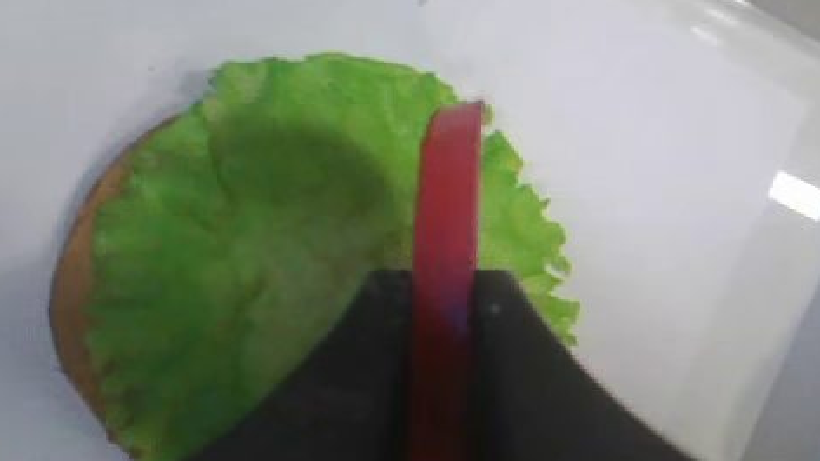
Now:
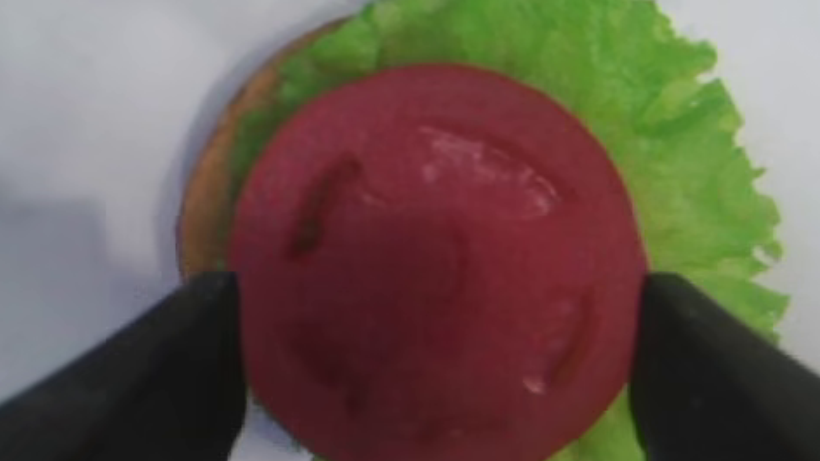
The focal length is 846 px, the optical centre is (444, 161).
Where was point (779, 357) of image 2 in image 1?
on the gripper
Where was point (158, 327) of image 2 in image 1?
on the gripper
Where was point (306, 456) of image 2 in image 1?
out of view
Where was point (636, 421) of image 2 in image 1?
on the gripper
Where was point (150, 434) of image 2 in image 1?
on the gripper
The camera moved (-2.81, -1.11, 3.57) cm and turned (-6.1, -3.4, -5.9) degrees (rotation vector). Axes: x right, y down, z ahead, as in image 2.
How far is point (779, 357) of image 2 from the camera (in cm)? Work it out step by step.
In image 1: it moves with the camera, so can't triangulate
Depth by eye ~ 9.3 cm
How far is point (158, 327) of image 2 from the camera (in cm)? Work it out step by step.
In image 1: it moves with the camera, so can't triangulate
Depth by eye ~ 9.8 cm
